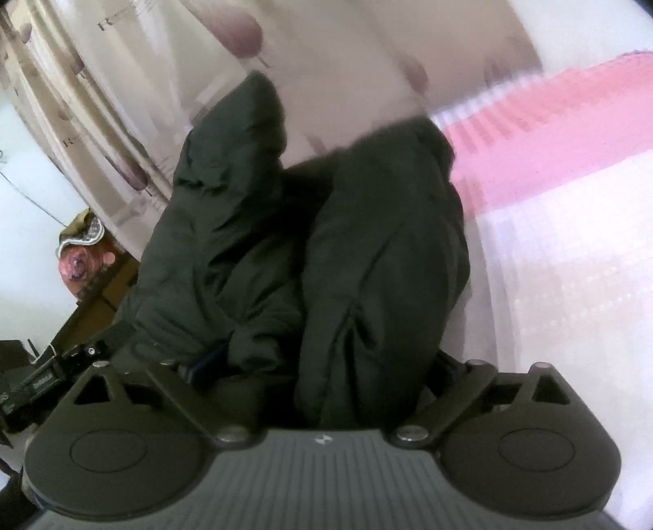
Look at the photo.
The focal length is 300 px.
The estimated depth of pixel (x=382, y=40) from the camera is 36.2 cm.
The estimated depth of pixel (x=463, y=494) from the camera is 3.9 cm.
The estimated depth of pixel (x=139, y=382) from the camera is 7.1 cm.
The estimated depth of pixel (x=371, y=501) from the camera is 4.0 cm.
